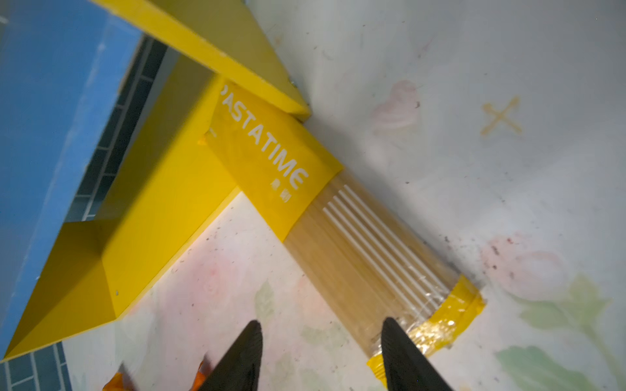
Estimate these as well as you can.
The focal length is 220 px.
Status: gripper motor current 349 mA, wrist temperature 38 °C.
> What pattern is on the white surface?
It has a faded floral pattern with pinkish flowers and green leaves.
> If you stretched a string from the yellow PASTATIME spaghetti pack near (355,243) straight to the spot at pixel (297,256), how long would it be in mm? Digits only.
52
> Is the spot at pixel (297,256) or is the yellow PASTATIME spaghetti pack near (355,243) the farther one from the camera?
spot at pixel (297,256)
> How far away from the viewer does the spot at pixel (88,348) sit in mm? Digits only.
517
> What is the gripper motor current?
349 mA
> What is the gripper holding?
Nothing, its fingers are open
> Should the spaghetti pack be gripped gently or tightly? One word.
Gently
